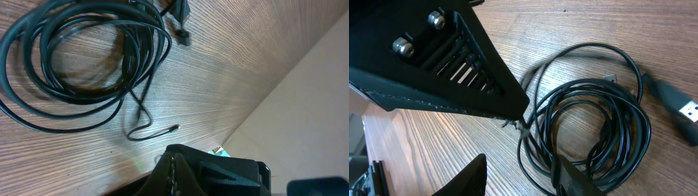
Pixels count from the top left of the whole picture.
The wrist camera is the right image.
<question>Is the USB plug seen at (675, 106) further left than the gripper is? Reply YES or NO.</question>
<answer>NO</answer>
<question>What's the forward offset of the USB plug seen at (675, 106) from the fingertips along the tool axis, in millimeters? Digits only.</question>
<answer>55</answer>
